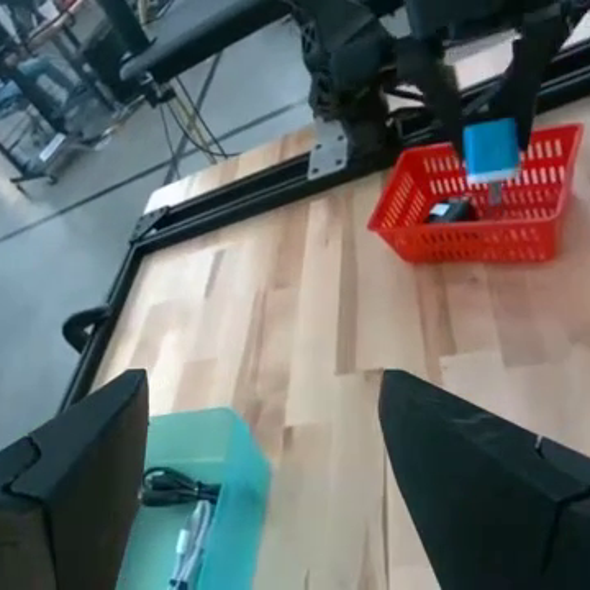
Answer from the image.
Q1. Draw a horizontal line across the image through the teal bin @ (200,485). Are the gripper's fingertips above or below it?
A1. above

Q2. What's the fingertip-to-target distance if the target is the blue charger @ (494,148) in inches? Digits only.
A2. 13.4

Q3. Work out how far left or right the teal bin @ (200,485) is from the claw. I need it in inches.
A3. left by 1.0

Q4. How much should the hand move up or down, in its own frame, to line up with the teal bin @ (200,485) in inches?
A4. down by 9.6

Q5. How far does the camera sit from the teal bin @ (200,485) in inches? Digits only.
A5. 17.6

